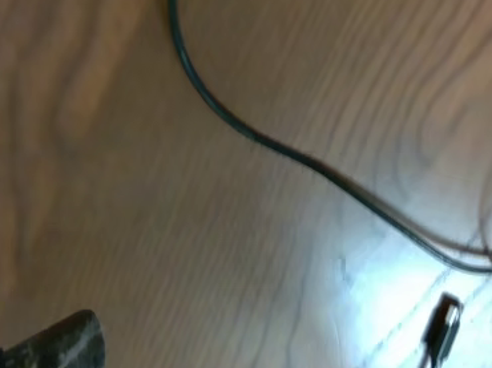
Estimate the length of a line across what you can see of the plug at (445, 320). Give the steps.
Physical span ≈ 4.6 cm
Edge pixels: (430, 359), (454, 298)
Span in pixels = √((454 - 430)² + (359 - 298)²) = 66 px
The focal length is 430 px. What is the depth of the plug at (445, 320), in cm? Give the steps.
Depth = focal length × physical span / span in pixels = 430 × 4.6 / 66 = 30.0 cm
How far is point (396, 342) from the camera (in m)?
0.287
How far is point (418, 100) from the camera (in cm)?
24.4
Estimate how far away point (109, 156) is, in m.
0.240
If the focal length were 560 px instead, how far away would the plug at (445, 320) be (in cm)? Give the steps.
Depth = focal length × physical span / span in pixels = 560 × 4.6 / 66 = 39.0 cm
